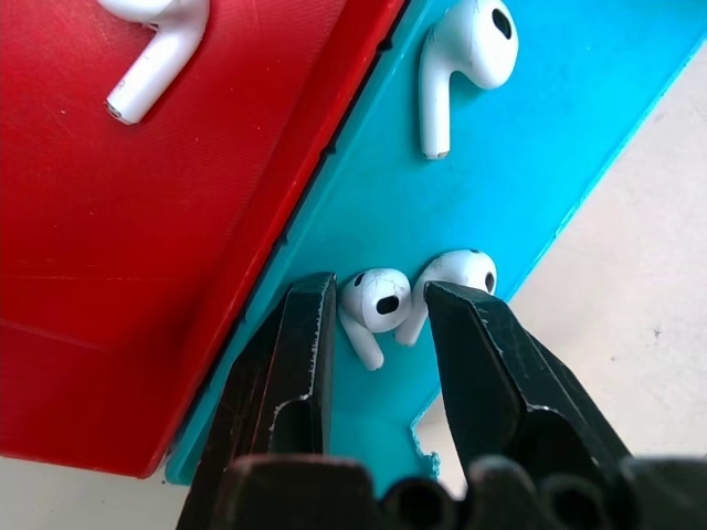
the teal tray located at [551, 142] range from camera = 10.8 cm
nearest pick (the spot at [92, 275], the spot at [465, 23]) = The spot at [465, 23]
viewer distance to the spot at [400, 393] = 12.0 cm
point-to-point distance the teal tray located at [551, 142]–the spot at [272, 263] = 7.7 cm
the spot at [360, 46] camera range = 6.9 cm
the spot at [514, 99] behind the spot at [272, 263] (depth) = 2.1 cm
distance the spot at [92, 275] to the spot at [387, 414] = 8.4 cm
depth reading for the spot at [387, 414] = 12.3 cm
